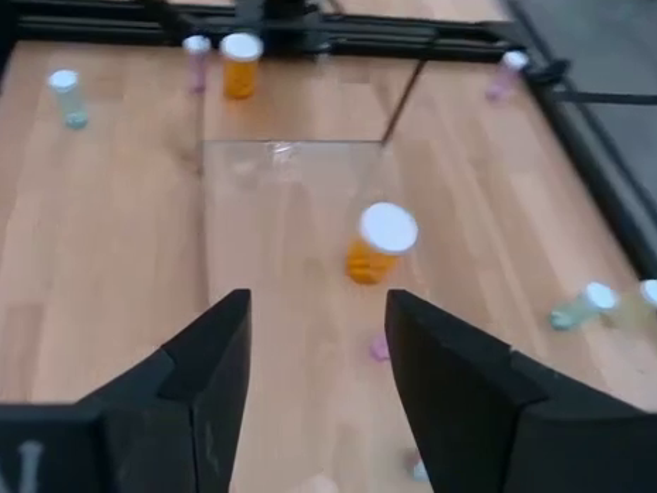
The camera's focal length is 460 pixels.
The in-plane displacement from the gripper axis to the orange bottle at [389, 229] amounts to 3.2 inches right and 2.6 inches down.
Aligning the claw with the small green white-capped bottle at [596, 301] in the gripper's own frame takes 11.2 inches right and 5.7 inches down.
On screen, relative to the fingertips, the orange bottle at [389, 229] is higher.
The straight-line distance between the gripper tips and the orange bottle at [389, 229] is 10.5 inches.
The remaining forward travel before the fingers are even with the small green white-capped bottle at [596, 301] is 10.6 inches.
